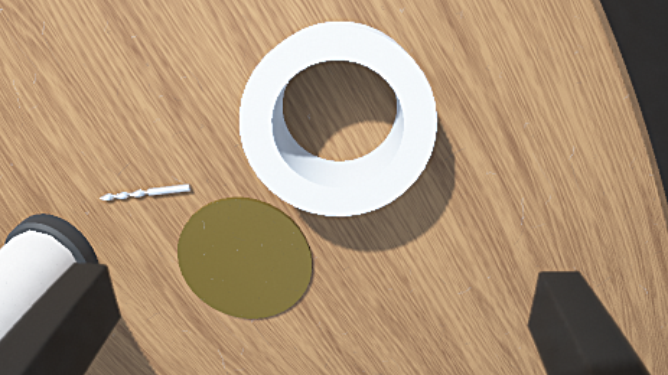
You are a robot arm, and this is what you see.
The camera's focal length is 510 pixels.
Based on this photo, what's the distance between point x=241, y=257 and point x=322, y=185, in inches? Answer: roughly 4.3 inches
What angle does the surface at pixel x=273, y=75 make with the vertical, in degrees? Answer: roughly 90°
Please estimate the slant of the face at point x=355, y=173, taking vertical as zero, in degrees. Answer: roughly 0°
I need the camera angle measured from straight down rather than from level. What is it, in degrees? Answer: roughly 22°
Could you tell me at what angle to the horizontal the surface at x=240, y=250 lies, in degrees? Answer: roughly 0°
